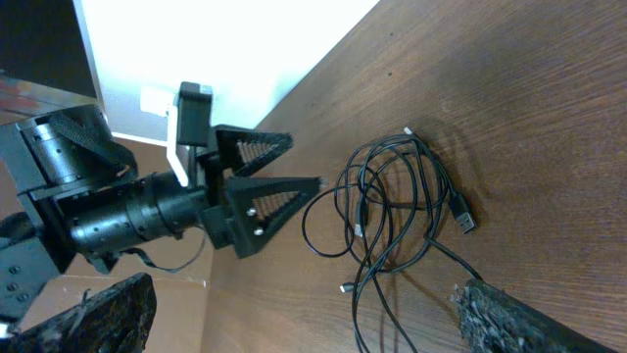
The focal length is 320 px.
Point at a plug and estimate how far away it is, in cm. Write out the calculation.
Pixel: (458, 205)
Edge pixels: (452, 193), (471, 231)
Apparent size = √((471 - 452)² + (231 - 193)²) = 42 px
Real size ≈ 3.3 cm
Distance = focal length × real size / apparent size = 320 × 3.3 / 42 = 25.1 cm
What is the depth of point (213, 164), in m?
0.281
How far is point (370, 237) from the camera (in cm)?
35.1
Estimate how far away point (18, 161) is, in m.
0.227
